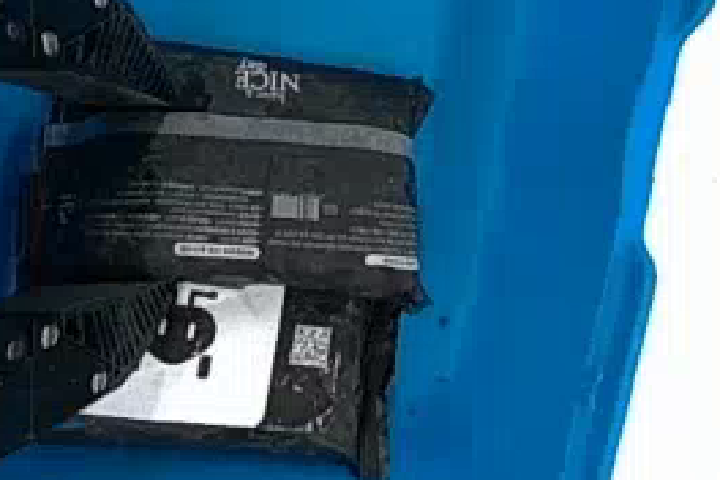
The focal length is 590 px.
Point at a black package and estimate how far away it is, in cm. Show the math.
Pixel: (255, 192)
Opposite edges: (46, 160), (413, 182)
Size in pixels = sqrt((413 - 46)**2 + (182 - 160)**2) = 368 px
Real size ~ 11.6 cm
Depth = focal length * real size / size in pixels = 590 * 11.6 / 368 = 18.6 cm
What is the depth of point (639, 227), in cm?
20.8
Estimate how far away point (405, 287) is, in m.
0.19
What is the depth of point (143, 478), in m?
0.20
